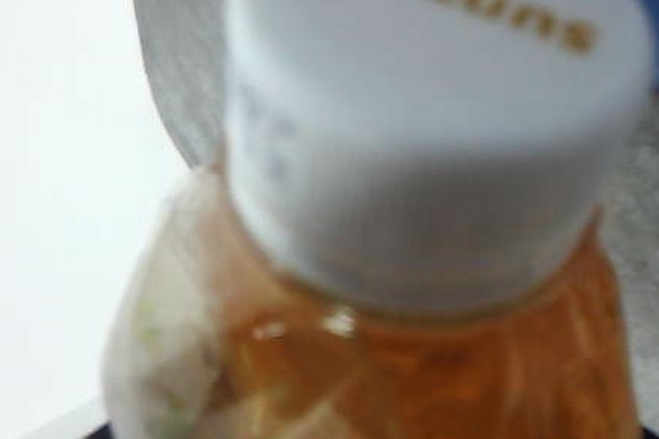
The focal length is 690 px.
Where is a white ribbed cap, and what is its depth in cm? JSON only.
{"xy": [441, 58], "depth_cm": 16.0}
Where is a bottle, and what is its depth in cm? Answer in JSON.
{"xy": [383, 308], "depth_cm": 18.5}
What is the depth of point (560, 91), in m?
0.156
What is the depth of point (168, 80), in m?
0.712
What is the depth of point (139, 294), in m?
0.210
